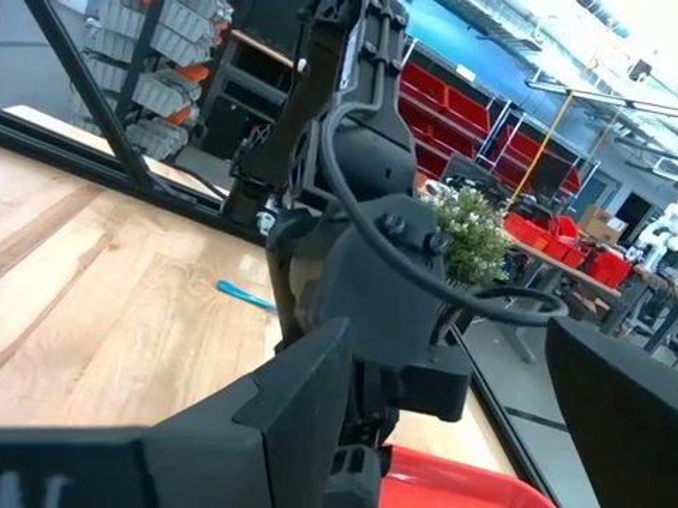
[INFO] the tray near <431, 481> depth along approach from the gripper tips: 21.5 centimeters
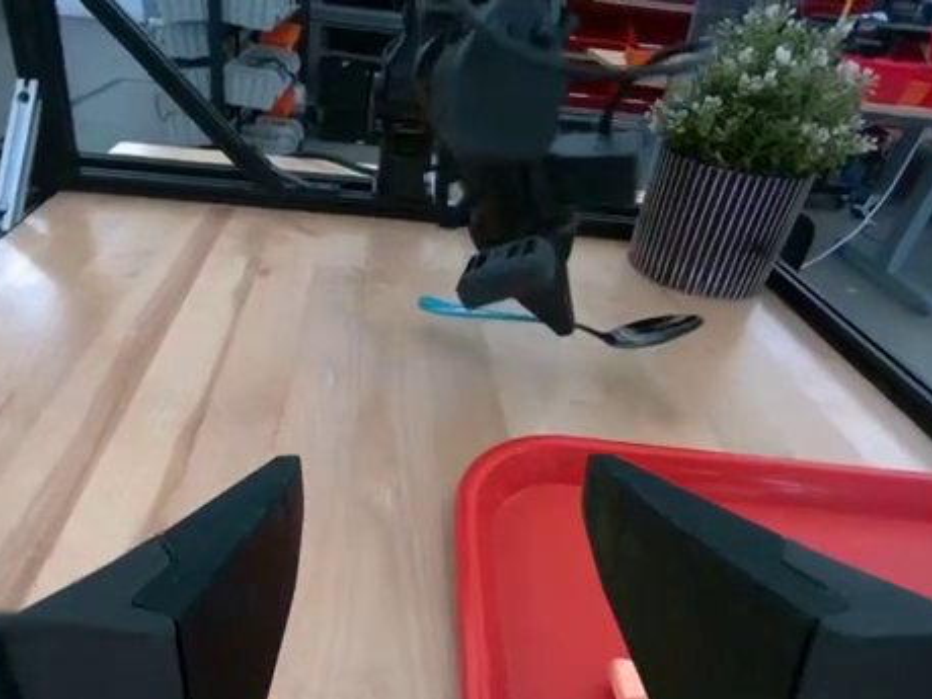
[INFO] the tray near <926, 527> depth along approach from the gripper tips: 20.4 centimeters
